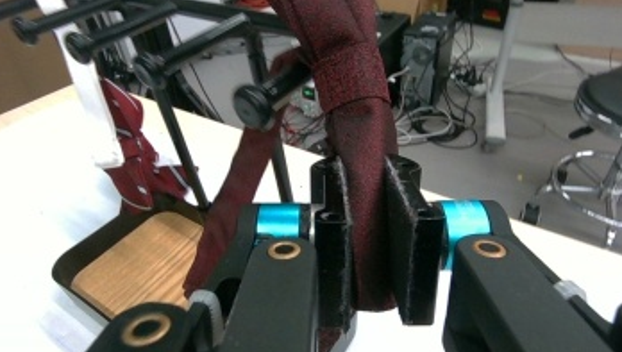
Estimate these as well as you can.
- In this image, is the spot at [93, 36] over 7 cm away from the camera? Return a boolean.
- True
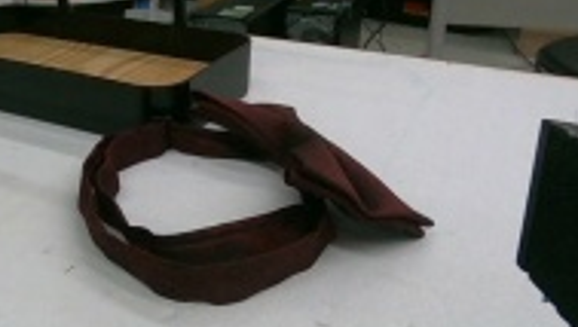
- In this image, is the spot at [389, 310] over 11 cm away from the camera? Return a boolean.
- True
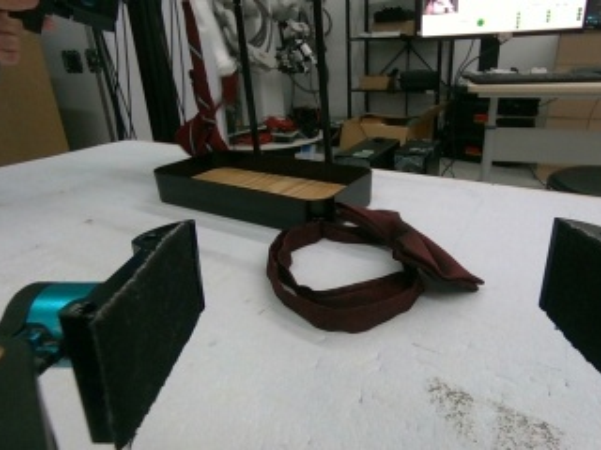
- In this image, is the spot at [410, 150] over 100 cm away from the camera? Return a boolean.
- True
